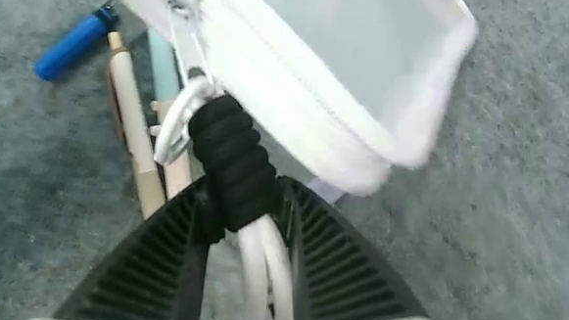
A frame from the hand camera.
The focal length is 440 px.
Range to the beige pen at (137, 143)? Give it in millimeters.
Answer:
216 millimeters
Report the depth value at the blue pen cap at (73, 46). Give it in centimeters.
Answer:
23 centimeters
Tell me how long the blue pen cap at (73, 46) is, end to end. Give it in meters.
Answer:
0.05 meters
